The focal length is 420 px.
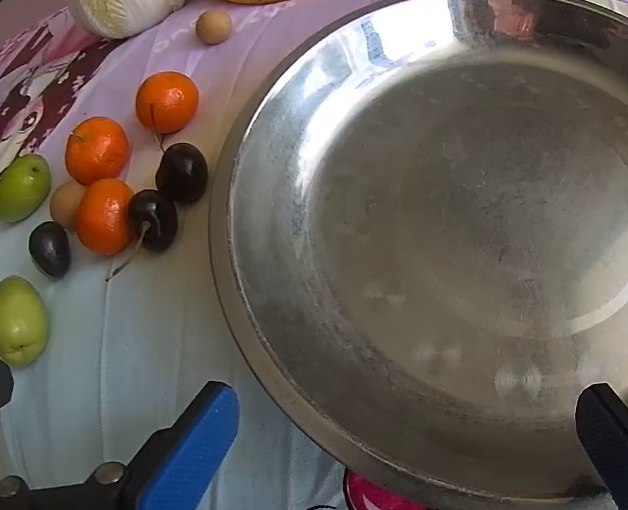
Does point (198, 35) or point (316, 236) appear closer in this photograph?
point (316, 236)

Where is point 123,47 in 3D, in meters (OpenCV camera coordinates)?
(-0.173, -0.174, 0.299)

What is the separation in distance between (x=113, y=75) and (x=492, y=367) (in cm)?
31.7

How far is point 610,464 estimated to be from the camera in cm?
6.9

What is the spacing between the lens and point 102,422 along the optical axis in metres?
0.15

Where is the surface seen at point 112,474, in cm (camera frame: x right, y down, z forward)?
(-4.4, 4.4, 7.1)

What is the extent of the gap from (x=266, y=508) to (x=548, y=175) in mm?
168

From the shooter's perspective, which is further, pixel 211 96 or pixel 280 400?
pixel 211 96

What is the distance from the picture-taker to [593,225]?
0.444 feet

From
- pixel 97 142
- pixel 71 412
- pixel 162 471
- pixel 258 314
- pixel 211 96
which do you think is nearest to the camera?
pixel 162 471

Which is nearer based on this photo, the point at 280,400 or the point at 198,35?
the point at 280,400

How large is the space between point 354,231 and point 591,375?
0.10 m

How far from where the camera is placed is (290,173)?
0.17m

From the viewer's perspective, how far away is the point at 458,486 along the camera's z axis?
0.09 m

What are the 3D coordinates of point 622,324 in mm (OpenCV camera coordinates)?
(108, 25, 116)

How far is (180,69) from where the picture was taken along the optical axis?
0.808ft

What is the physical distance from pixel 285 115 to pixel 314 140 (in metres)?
0.02

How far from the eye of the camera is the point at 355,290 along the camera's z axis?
0.494 feet

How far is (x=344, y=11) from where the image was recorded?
0.23 m

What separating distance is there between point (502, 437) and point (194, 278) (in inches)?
5.23

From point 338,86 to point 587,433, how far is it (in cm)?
17.0

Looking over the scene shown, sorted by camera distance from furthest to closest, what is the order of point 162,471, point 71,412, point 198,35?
1. point 198,35
2. point 71,412
3. point 162,471

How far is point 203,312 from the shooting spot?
0.16m
